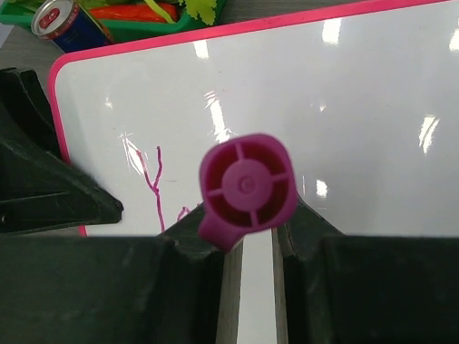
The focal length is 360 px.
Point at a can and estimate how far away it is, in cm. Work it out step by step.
Pixel: (60, 20)
Endpoints: (57, 45), (87, 12)
Size in the image = sqrt((87 - 57)^2 + (45 - 12)^2) = 45 px
Actual size: about 4.3 cm
Distance from the camera = focal length * actual size / size in the image = 360 * 4.3 / 45 = 34.4 cm
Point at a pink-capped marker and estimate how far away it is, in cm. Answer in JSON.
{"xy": [246, 176], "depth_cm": 5.4}
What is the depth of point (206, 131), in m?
0.206
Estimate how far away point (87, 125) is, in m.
0.237
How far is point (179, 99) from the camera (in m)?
0.208
